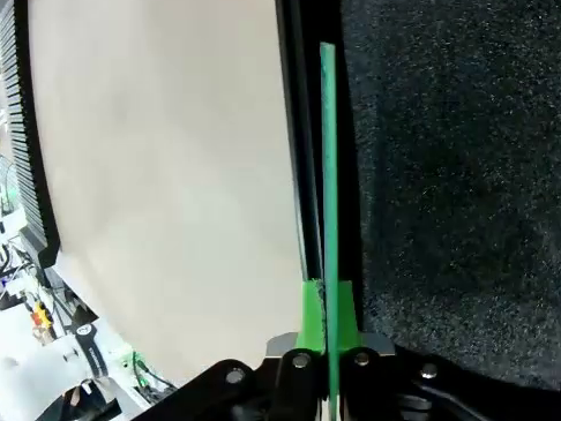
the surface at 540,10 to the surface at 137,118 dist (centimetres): 29
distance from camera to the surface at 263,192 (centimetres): 23
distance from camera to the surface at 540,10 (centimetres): 10
